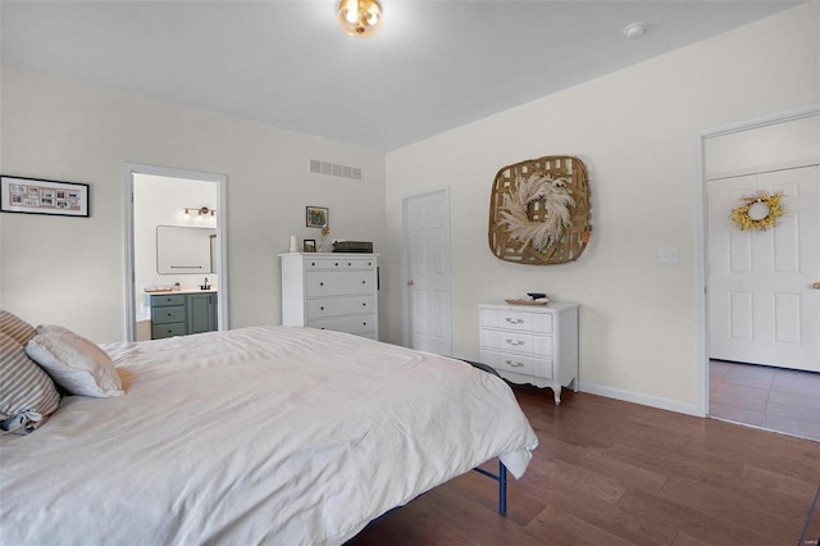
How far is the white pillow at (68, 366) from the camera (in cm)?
116.5
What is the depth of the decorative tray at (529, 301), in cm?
315.0
